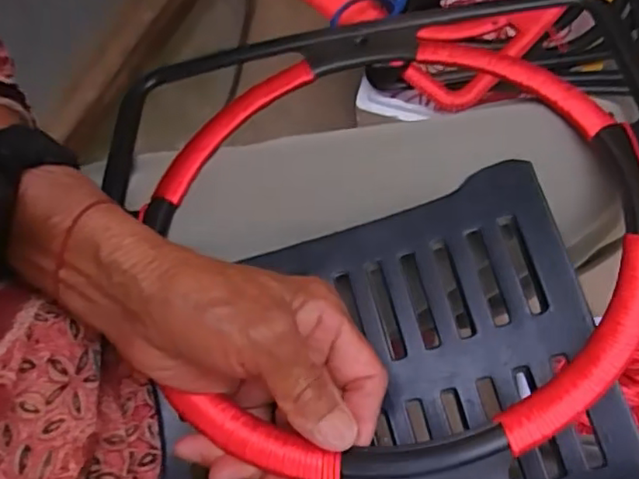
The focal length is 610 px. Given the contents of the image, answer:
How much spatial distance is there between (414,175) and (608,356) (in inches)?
5.85

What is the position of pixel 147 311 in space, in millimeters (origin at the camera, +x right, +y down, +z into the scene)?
(-68, 30, 251)

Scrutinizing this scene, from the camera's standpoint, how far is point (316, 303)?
0.876 ft

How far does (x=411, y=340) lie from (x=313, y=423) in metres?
0.087

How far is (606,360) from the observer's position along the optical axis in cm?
24.6

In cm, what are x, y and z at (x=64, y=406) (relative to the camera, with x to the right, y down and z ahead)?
(-11.0, 7.3, 27.3)

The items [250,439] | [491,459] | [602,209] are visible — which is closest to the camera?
[491,459]

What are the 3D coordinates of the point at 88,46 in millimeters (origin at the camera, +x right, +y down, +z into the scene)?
(-285, -238, 819)

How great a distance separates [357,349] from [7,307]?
0.516 ft

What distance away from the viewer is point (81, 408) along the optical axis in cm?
27.6

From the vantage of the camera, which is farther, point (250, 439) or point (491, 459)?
point (250, 439)

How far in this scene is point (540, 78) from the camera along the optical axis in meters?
0.348

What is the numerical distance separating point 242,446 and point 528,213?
0.605ft

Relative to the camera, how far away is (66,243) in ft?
0.880

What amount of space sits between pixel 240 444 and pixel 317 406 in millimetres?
43

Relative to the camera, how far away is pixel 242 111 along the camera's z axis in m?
0.382

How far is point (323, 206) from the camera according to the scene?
0.352m

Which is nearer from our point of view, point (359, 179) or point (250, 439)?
point (250, 439)

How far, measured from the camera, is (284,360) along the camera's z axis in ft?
0.793

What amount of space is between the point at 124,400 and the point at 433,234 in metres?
0.182

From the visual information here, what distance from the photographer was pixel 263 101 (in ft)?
1.280

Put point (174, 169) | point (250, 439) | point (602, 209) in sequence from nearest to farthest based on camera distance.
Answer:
point (250, 439)
point (602, 209)
point (174, 169)

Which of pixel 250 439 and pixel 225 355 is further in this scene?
pixel 250 439
